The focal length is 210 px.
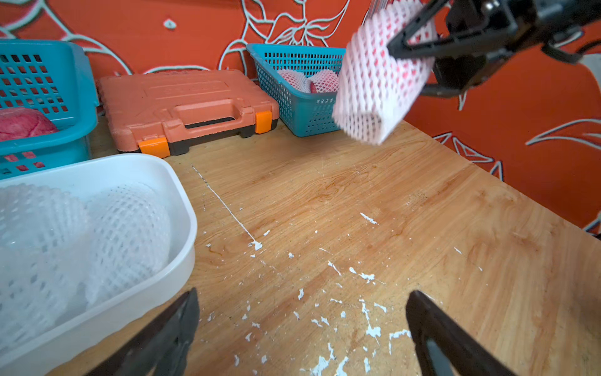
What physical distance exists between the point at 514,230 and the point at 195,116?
585mm

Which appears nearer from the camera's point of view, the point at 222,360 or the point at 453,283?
the point at 222,360

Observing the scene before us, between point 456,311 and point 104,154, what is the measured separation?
52.4cm

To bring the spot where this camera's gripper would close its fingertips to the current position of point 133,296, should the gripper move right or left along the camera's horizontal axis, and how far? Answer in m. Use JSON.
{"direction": "left", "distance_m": 0.128}

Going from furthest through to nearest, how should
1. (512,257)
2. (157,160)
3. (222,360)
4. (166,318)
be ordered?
1. (512,257)
2. (157,160)
3. (222,360)
4. (166,318)

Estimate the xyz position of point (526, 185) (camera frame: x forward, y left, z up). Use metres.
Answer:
(0.518, -0.549, -0.010)

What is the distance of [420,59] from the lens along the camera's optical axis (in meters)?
0.187

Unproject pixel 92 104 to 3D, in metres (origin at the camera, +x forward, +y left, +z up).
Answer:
(0.225, 0.227, 0.077)

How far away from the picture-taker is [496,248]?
33.4 centimetres

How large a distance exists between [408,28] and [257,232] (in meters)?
0.257

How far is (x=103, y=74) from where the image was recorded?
14.81 inches

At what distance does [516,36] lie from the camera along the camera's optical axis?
17.0 cm

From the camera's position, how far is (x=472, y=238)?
33.9 cm

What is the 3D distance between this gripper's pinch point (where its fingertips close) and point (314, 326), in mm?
149

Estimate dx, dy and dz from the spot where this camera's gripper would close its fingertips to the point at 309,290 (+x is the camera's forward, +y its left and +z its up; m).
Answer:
(0.143, -0.006, -0.065)

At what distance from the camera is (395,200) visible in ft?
1.212

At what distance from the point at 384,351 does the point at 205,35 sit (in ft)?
1.883

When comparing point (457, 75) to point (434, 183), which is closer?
point (457, 75)

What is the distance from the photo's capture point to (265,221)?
0.957ft

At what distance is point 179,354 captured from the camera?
0.271 feet

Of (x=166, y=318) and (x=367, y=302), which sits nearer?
(x=166, y=318)

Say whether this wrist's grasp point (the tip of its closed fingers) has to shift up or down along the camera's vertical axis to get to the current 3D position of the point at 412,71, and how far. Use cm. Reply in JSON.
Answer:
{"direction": "up", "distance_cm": 14.4}

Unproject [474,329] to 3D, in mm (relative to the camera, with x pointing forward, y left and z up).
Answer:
(242, -196, -159)

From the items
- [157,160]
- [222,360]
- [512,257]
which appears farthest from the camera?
[512,257]

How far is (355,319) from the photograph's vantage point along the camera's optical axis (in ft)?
0.742

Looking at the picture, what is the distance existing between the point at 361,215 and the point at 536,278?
265mm

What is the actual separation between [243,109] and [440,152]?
1.534 feet
